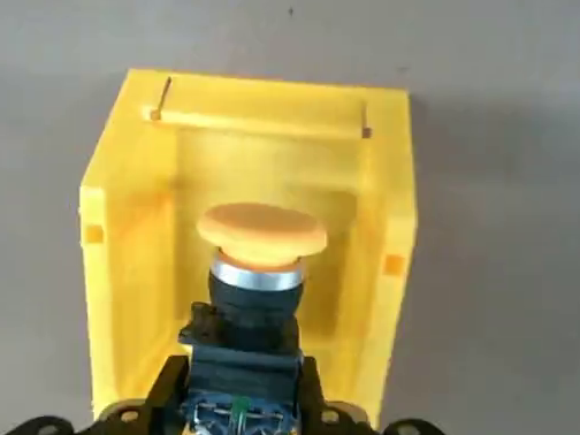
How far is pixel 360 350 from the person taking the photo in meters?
0.169

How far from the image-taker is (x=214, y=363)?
127 mm

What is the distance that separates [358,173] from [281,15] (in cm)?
7.7

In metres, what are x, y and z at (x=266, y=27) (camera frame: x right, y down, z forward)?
(-0.010, -0.082, 0.196)

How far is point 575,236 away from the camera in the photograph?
21.8 cm

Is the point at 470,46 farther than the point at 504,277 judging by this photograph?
No

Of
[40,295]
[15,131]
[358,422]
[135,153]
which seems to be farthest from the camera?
[40,295]

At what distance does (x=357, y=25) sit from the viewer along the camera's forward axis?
0.638 feet

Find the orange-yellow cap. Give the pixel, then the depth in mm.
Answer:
(259, 235), 120 mm

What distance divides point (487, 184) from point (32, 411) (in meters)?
0.293

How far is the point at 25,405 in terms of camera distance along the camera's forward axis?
265mm

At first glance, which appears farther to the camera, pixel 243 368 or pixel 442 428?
pixel 442 428

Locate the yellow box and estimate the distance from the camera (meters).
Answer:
(127, 251), 0.167 meters

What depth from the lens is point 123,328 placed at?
171 mm

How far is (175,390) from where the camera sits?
4.82 inches

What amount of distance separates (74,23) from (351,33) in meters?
0.124

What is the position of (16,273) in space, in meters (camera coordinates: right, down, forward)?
(-0.151, 0.031, 0.237)

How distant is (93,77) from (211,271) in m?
0.131

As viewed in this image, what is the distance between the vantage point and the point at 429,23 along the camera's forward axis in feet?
0.634
